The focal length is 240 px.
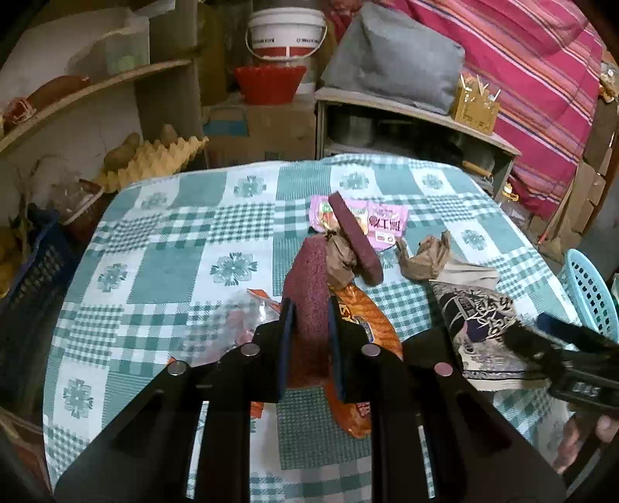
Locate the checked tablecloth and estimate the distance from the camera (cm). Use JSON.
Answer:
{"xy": [174, 271], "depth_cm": 22.4}

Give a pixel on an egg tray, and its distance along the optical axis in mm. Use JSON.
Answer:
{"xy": [154, 158], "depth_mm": 526}

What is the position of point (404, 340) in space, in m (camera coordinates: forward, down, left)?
(0.184, 0.081, -0.083)

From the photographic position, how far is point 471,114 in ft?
1.88

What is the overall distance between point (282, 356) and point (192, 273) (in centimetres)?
18.4

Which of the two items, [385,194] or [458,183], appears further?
[458,183]

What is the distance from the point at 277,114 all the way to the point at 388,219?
48.2 centimetres

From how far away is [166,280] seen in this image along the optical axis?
0.21 meters

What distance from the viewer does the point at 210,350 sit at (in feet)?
0.56

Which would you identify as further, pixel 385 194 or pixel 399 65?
pixel 399 65

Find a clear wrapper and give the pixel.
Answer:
(240, 313)

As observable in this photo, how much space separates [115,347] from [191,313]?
3.57 inches

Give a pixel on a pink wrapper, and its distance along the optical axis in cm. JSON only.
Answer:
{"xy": [382, 220], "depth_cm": 28.0}

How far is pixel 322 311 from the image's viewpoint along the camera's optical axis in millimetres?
112

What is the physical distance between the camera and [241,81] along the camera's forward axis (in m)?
0.58

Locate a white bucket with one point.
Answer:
(286, 30)

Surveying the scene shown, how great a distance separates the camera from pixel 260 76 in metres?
0.56

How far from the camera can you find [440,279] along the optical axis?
0.21m

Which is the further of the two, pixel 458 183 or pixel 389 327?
pixel 458 183

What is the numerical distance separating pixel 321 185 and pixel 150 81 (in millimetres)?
684

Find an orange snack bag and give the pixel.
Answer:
(368, 325)

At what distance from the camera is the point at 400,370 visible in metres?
0.07

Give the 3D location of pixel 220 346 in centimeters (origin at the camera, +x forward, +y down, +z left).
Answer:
(17.3, 8.1, 7.2)
